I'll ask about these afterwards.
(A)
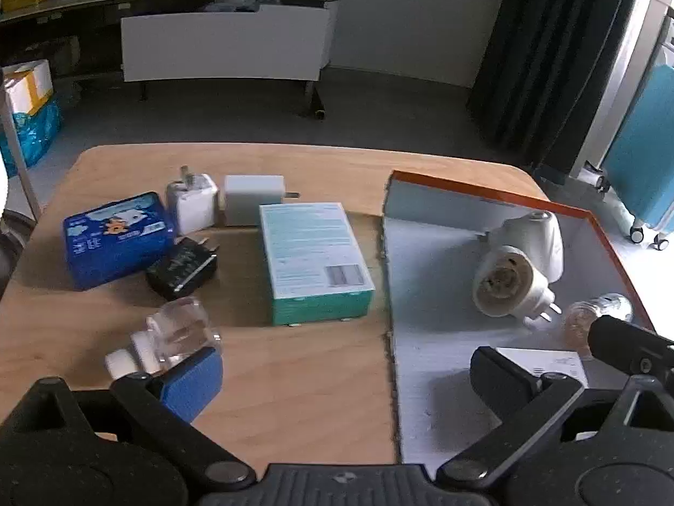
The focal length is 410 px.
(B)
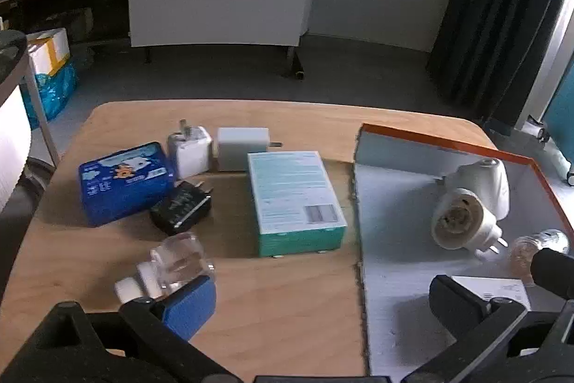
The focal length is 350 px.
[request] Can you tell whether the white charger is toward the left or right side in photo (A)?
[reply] Left.
